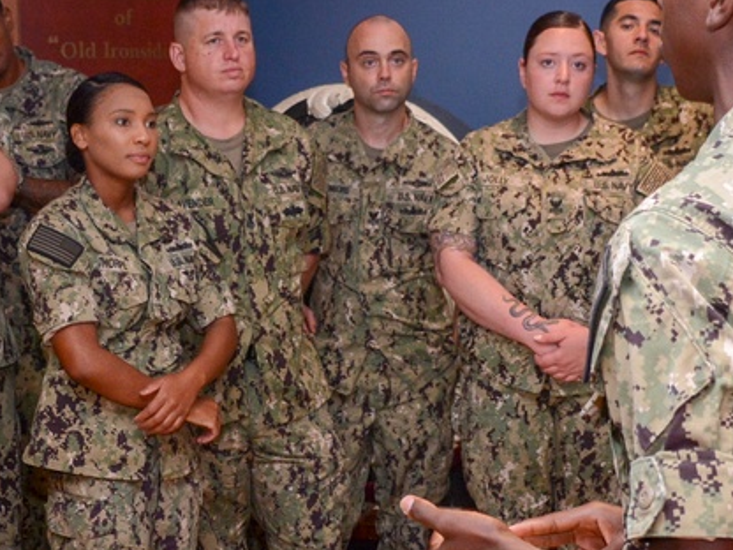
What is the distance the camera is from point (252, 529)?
4350 millimetres

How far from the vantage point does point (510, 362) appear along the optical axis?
12.8 ft

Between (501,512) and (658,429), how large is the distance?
2642 millimetres

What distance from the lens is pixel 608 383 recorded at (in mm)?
1348

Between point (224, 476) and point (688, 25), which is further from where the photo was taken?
point (224, 476)

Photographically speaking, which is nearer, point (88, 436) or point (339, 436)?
point (88, 436)

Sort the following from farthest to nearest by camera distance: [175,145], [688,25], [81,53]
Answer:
1. [81,53]
2. [175,145]
3. [688,25]

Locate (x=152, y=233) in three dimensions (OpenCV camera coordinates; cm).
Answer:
(-43, -8, 343)

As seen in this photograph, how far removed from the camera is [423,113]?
5.70 meters

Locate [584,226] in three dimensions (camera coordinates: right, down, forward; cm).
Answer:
(49, -11, 390)

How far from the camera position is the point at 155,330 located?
11.1 ft

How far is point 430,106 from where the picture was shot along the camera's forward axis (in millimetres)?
5748

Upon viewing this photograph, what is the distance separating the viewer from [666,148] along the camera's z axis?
13.3 feet

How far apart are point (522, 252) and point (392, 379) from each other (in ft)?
1.88

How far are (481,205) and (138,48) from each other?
1.66m

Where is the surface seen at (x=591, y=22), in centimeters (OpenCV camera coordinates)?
(71, -80, 557)

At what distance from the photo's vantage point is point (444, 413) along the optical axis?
4.37 m

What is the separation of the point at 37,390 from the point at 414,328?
97 cm

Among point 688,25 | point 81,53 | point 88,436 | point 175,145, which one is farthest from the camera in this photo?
point 81,53

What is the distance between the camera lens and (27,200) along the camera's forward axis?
3.91 meters

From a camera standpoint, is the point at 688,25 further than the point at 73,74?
No

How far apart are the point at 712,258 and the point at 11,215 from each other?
2928mm

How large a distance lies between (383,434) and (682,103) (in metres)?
1.08
